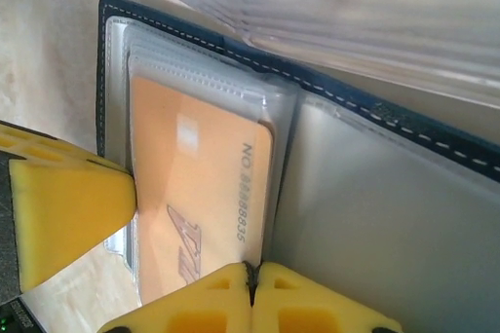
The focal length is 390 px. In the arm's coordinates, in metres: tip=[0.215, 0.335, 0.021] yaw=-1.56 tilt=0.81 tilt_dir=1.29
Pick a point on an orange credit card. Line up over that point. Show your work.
Orange credit card: at (203, 185)
Spot straight below the gripper: (284, 266)
Gap right in the image ~ -0.017 m
Gap up in the image ~ 0.022 m
Image right, in the arm's axes = (cos(yaw), sin(yaw)) = (cos(-1.56), sin(-1.56)) = (0.011, -1.000)
Image up, in the arm's axes = (-sin(yaw), cos(yaw)) = (1.000, 0.011)
Move = gap right * image right + gap up * image up = -0.017 * (0.011, -1.000) + 0.022 * (1.000, 0.011) = (0.022, 0.017) m
New position = tip + move = (0.215, 0.335) + (0.022, 0.017) = (0.237, 0.352) m
Length of the move = sqrt(0.022**2 + 0.017**2) = 0.028 m
Lined up before the move (within 0.02 m)? 0.028 >= 0.02, so no
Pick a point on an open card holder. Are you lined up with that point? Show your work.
Open card holder: at (408, 131)
Spot straight below the gripper: (284, 266)
Gap right in the image ~ 0.029 m
Gap up in the image ~ 0.042 m
Image right, in the arm's axes = (cos(yaw), sin(yaw)) = (cos(-1.56), sin(-1.56)) = (0.011, -1.000)
Image up, in the arm's axes = (-sin(yaw), cos(yaw)) = (1.000, 0.011)
Move = gap right * image right + gap up * image up = 0.029 * (0.011, -1.000) + 0.042 * (1.000, 0.011) = (0.042, -0.029) m
New position = tip + move = (0.215, 0.335) + (0.042, -0.029) = (0.257, 0.306) m
Length of the move = sqrt(0.042**2 + (-0.029)**2) = 0.051 m
Lined up (within 0.02 m)? 0.051 >= 0.02, so no
